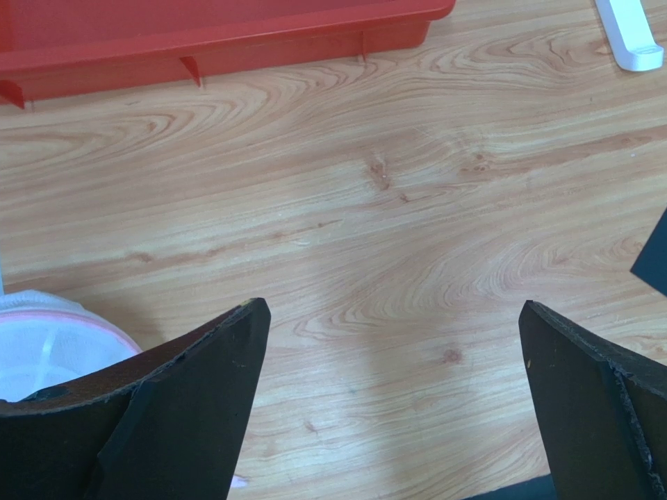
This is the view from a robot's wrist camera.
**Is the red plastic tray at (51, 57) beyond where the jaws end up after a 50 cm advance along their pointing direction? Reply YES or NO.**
NO

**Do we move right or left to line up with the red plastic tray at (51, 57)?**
left

